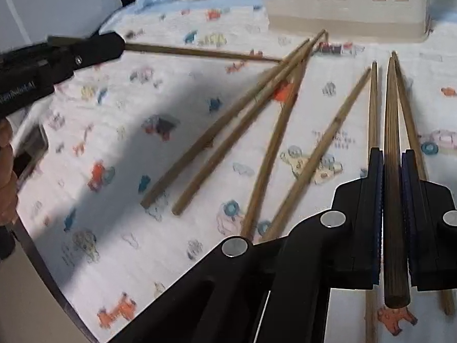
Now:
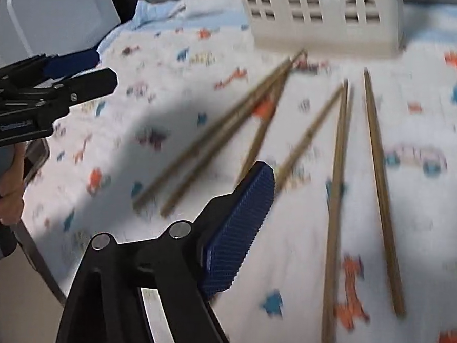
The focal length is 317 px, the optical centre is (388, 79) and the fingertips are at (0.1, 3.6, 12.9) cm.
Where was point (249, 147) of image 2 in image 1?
[270, 135]
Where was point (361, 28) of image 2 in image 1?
[389, 7]
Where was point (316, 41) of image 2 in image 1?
[338, 21]
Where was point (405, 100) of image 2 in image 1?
[438, 84]
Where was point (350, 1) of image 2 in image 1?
out of view
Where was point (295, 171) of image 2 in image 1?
[324, 161]
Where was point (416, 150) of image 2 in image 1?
[454, 136]
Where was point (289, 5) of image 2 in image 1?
out of view
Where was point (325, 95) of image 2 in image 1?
[352, 78]
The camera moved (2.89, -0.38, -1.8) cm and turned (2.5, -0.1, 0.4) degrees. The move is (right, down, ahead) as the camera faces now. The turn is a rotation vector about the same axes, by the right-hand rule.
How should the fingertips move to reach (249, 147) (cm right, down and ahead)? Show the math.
Match in image 1: (270, 135)
Lens distortion: too large to triangulate
Estimated depth ≈ 26.3 cm
Right of the camera ≈ -12.6 cm
Down from the camera ≈ 6.2 cm
From the fingertips = (right, down, depth) - fingertips = (-12.6, 6.2, 26.3) - (0.1, 3.6, 12.9) = (-12.7, 2.6, 13.4) cm
Would closing now pinch that exact spot? no
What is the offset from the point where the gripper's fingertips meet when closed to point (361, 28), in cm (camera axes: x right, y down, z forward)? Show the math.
Match in image 1: (389, 7)
Lens distortion: small
Without the rotation = (389, 7) rotated by (-2.5, 0.1, -0.4) degrees = (389, 21)
Disparity in x = 389 - 361 = 28 px
Pixels from centre = 389 - 388 = 1 px
Depth = (focal length * move right - pixels from centre * move ahead) / disparity = (317 * 2.89 - 1 * (-1.8)) / 28 = (916.13 - (-1.8)) / 28 = 917.93 / 28 = 32.8 cm
Right of the camera = (x - centre x) * depth / focal length = (361 - 388) * 32.8 / 317 = -2.8 cm
Down from the camera = (y - centre y) * depth / focal length = (28 - 79) * 32.8 / 317 = -5.3 cm
From the fingertips = (right, down, depth) - fingertips = (-2.8, -5.3, 32.8) - (0.1, 3.6, 12.9) = (-2.9, -8.9, 19.9) cm
Would closing now pinch that exact spot? no
